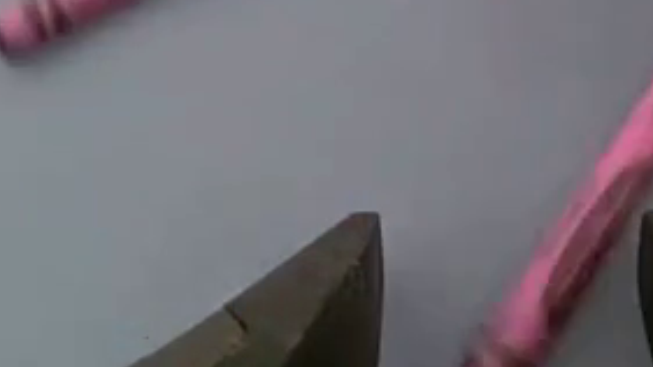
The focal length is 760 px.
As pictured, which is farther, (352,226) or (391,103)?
(391,103)

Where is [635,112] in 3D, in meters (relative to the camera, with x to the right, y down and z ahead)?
(0.050, -0.011, 0.117)

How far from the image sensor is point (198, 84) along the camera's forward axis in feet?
0.46

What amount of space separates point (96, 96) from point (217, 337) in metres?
0.08

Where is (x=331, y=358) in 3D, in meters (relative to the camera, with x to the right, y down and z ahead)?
(0.001, 0.017, 0.078)

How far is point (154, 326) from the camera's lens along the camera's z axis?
12.2 cm

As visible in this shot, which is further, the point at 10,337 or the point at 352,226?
the point at 10,337

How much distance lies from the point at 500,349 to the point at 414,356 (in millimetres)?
13

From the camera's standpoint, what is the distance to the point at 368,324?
0.301ft

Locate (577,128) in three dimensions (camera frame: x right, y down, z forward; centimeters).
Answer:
(4.2, -0.9, 12.1)

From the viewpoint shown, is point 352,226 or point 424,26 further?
point 424,26

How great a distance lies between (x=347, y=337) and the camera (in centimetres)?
8.4

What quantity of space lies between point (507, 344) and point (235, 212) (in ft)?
0.16

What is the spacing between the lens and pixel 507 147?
0.12 metres

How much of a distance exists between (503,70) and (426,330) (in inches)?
1.85

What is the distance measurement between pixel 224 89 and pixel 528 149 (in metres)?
0.06

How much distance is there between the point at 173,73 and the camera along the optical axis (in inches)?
5.56

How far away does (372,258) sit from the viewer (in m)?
0.09

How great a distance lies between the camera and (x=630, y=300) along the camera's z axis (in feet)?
0.35

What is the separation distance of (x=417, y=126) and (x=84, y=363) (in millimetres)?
63

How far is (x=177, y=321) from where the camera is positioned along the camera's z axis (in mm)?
121
